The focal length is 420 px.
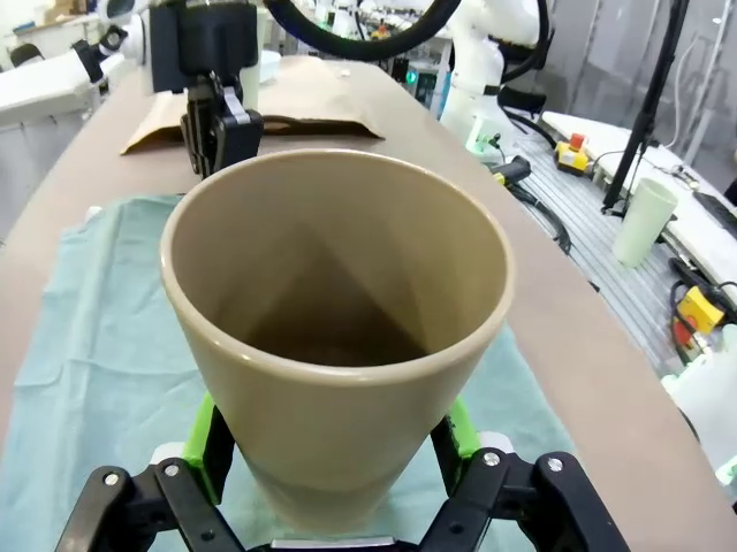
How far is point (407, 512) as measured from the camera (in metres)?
0.203

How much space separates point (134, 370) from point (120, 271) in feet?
0.306

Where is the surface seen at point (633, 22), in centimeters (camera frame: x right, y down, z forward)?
(210.0, -201.6, 224.2)

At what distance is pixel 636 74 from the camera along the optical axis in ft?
7.991

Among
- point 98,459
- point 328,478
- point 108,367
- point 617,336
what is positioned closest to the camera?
point 328,478

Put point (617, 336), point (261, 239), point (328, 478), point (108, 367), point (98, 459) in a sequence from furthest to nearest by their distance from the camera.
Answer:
point (617, 336)
point (108, 367)
point (98, 459)
point (261, 239)
point (328, 478)

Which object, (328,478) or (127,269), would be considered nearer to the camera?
(328,478)

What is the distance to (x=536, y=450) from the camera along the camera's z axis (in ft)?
0.733

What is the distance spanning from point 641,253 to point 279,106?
68.9 centimetres

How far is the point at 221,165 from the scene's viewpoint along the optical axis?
10.40 inches

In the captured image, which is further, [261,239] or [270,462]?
[261,239]

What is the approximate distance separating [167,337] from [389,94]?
657mm

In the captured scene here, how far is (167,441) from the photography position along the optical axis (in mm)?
213

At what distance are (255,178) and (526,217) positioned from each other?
0.423 meters

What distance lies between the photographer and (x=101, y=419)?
0.697 ft

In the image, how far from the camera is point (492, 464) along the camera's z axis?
0.318 ft

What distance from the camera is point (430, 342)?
5.27 inches

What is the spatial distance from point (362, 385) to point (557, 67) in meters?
4.106

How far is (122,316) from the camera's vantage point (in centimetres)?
27.2

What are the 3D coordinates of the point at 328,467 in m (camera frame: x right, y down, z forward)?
(-0.007, 0.043, 0.092)

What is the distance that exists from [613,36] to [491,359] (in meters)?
3.600

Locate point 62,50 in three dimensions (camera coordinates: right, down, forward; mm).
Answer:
(-2621, -2077, 2586)
